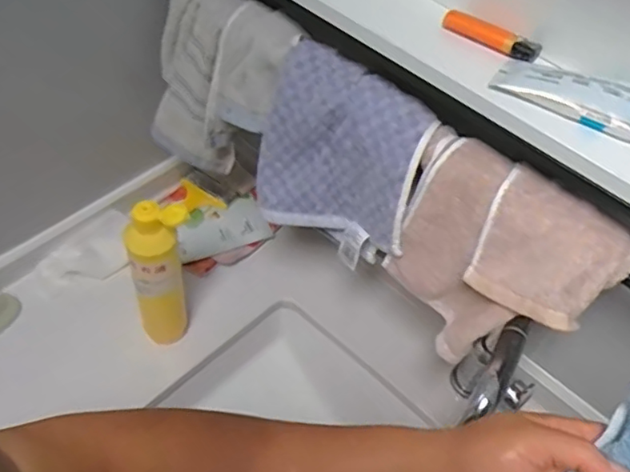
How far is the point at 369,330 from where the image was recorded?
845 mm

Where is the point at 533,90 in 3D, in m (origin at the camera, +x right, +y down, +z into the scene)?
(0.167, -0.111, 0.465)

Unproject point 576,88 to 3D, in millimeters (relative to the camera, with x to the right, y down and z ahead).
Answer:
(198, -112, 461)

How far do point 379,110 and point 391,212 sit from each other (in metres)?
0.095

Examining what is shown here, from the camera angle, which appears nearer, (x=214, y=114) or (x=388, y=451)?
(x=388, y=451)

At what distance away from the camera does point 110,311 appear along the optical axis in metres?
0.771

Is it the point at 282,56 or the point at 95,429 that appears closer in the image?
the point at 95,429

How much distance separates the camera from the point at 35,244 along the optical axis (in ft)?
2.593

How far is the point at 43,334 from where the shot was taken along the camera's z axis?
744 mm

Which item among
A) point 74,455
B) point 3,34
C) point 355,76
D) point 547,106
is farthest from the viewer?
point 3,34

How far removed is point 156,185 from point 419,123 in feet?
1.635

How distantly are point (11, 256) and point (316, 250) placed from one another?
409 mm

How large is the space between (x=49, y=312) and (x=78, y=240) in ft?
0.358

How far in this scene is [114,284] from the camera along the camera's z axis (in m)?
0.799

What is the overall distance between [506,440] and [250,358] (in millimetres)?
563

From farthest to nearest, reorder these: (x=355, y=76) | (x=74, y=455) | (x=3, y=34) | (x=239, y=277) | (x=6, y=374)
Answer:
(x=239, y=277)
(x=6, y=374)
(x=3, y=34)
(x=355, y=76)
(x=74, y=455)

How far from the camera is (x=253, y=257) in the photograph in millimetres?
867

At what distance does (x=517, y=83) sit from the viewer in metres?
0.470

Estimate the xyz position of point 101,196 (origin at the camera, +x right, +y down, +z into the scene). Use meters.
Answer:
(-0.302, -0.056, 0.841)

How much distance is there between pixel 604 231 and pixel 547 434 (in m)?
0.189

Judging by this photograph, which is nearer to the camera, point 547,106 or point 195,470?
point 195,470

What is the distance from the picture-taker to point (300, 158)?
624 mm

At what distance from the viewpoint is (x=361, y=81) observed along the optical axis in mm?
567
